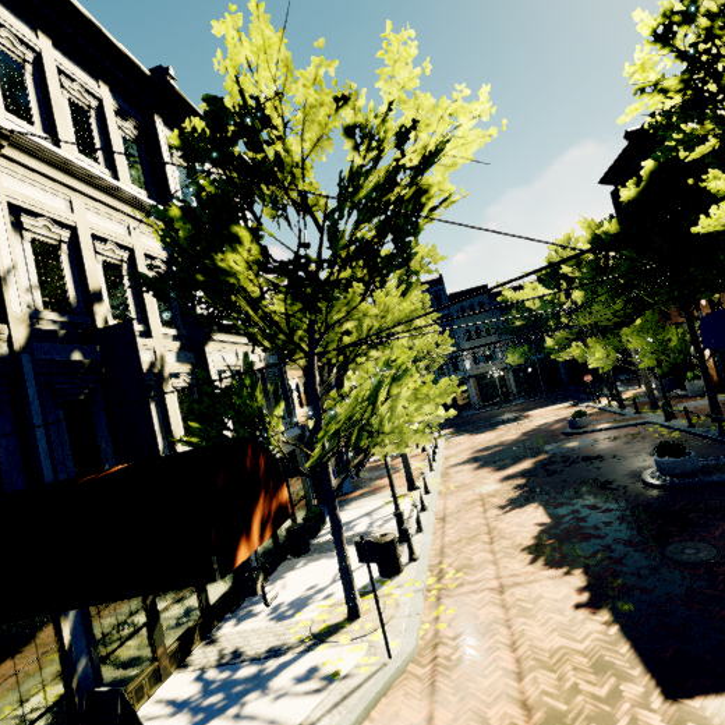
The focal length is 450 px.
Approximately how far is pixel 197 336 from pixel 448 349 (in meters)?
10.1

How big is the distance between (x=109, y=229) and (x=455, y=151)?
774cm

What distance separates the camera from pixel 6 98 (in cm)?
863

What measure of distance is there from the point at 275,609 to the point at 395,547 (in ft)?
10.2

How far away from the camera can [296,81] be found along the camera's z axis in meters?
8.12

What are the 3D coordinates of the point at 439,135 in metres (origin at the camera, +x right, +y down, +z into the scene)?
(1.60, -4.64, 8.96)

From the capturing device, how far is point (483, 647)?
7.32 meters

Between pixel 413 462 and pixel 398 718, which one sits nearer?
pixel 398 718

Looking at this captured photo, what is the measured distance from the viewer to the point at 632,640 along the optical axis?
6.49 meters

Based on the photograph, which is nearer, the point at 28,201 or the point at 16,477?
the point at 16,477

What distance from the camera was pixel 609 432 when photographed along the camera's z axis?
65.5 feet

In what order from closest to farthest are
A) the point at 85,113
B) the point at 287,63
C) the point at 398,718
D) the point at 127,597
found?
the point at 127,597 → the point at 398,718 → the point at 287,63 → the point at 85,113

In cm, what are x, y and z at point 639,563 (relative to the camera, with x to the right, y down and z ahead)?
(545, 395, 849)

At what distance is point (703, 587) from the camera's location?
7.23 meters

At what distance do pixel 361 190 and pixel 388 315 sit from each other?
3.04 m

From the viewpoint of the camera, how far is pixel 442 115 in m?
8.61

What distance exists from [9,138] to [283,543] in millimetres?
11878

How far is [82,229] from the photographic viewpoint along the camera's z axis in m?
9.39

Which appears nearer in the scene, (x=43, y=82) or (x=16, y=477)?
(x=16, y=477)

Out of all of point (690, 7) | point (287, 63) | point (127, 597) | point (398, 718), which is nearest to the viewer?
point (127, 597)

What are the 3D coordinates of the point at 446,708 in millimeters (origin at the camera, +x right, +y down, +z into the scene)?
(1196, 4823, 6235)

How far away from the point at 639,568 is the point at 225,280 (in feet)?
30.8

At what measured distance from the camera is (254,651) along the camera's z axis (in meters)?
8.95
